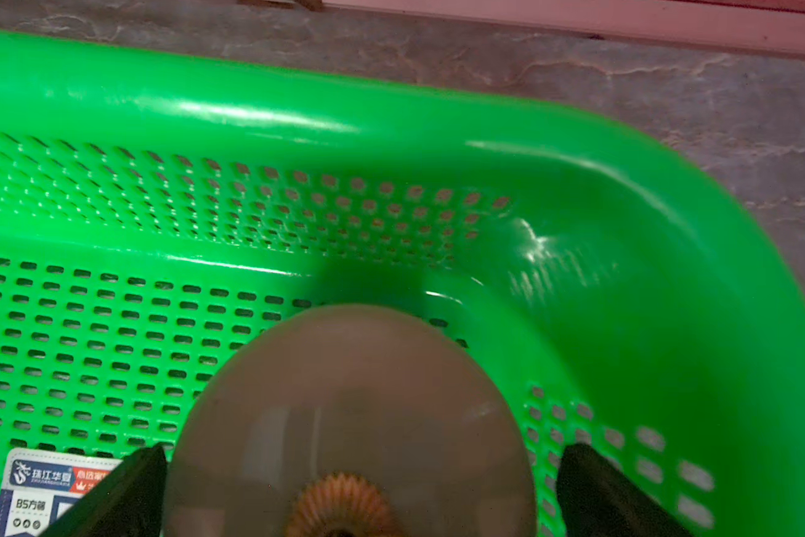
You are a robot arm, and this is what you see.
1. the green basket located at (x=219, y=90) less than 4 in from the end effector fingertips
yep
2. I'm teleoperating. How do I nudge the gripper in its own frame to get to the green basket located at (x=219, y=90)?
left: 1.2 in, up: 2.9 in and forward: 1.2 in
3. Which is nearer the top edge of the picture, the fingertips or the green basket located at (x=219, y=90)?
the green basket located at (x=219, y=90)
